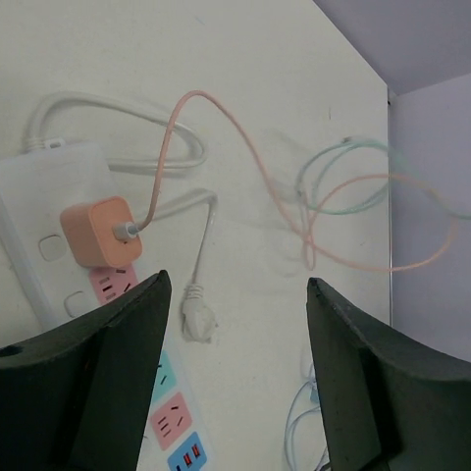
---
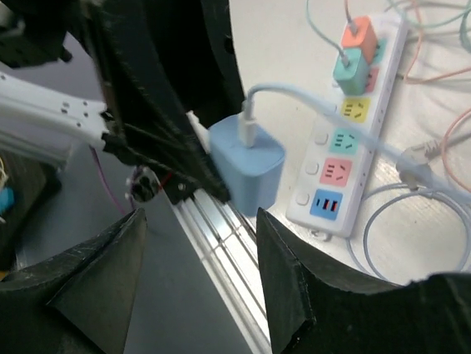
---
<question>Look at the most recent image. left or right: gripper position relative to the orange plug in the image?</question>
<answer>Left</answer>
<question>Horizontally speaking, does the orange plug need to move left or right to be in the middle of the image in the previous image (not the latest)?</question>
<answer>Right</answer>
